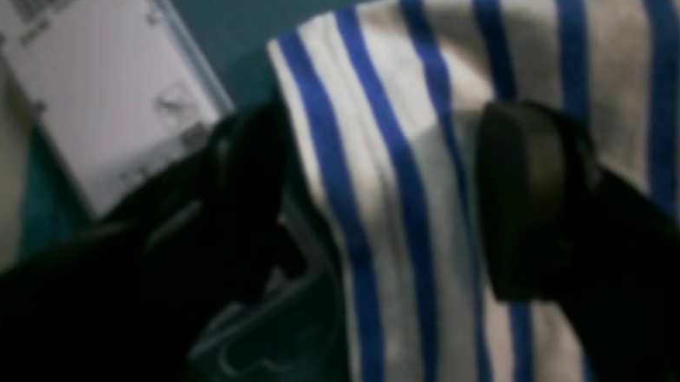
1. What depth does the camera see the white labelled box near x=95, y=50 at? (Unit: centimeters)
14cm
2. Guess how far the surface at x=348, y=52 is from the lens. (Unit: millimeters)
117mm
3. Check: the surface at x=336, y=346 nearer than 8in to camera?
Yes
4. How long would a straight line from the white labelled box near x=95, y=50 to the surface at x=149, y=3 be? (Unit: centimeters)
2cm
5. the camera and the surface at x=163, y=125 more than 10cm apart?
Yes
